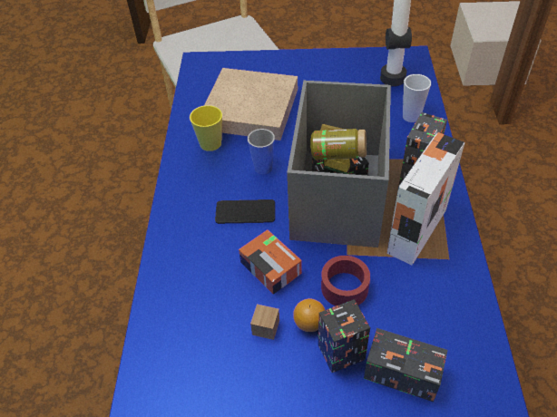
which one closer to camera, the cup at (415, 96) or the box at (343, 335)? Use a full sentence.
Between the cup at (415, 96) and the box at (343, 335), the one that comes first in depth is the box.
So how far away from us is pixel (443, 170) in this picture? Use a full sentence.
From the lens, pixel (443, 170) is about 1.15 metres away.
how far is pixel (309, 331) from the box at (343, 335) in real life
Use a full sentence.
The distance from the box at (343, 335) to pixel (309, 331) is 0.13 metres.
